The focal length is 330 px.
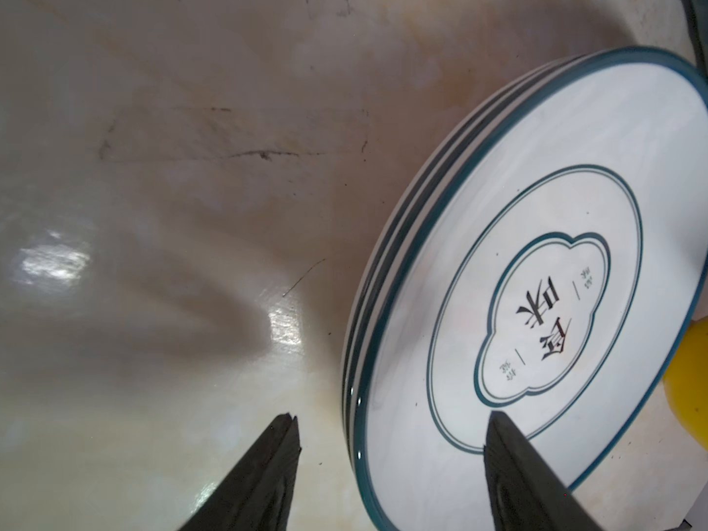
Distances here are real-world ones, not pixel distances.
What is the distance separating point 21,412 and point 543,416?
20.5 centimetres

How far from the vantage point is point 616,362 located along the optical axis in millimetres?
178

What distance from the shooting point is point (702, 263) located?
15.5 centimetres

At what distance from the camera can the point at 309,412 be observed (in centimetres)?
13.4

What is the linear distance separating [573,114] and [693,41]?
137 millimetres

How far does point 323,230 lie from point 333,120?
0.032 m

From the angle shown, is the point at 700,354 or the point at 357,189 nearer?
the point at 357,189

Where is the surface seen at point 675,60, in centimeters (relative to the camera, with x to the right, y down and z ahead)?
(10.0, -6.0, 8.9)

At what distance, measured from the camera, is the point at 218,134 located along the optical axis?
0.090 m

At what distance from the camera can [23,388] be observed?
0.096 m

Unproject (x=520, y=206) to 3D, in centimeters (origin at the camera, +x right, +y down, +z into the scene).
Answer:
(5.9, -2.0, 11.0)

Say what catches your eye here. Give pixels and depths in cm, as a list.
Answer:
- top plate [548, 271]: 13.1 cm

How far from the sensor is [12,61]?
73mm

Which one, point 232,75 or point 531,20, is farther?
point 531,20

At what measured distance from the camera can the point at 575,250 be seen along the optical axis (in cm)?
13.3

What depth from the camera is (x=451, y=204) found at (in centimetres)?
8.3

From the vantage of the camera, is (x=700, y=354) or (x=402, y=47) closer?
(x=402, y=47)

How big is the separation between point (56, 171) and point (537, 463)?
4.93 inches
